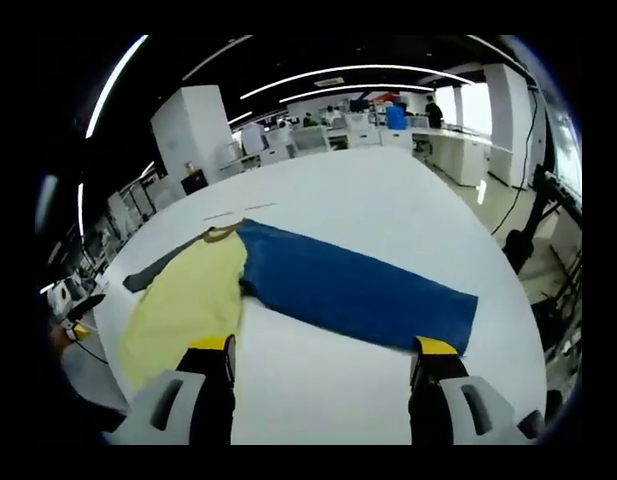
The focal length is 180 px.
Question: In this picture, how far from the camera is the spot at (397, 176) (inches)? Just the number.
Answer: 16.9

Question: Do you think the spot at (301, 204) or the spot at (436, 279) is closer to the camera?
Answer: spot at (436, 279)

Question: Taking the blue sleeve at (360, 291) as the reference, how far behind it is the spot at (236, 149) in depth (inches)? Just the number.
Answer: 78.7

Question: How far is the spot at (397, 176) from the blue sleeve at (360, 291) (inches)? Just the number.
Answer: 15.3

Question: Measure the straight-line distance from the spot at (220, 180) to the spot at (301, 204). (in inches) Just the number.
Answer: 109.8

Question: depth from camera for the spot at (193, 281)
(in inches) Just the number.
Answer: 10.2

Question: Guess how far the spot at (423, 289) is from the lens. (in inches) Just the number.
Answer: 6.7

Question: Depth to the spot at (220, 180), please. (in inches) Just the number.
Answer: 97.0

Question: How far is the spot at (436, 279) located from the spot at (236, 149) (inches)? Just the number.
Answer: 114.3

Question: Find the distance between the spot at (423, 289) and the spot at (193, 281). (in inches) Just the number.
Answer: 13.4

